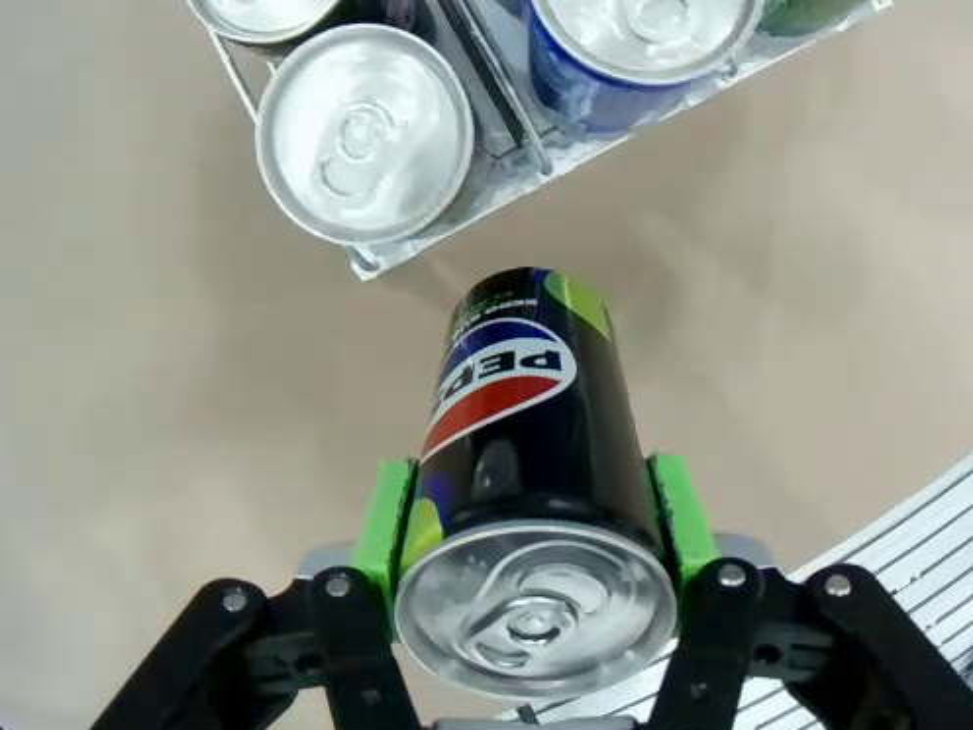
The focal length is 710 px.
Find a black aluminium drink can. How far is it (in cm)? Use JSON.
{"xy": [536, 589], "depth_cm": 10.6}
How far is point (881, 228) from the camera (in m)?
0.292
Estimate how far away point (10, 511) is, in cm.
30.2
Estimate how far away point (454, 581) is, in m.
0.105
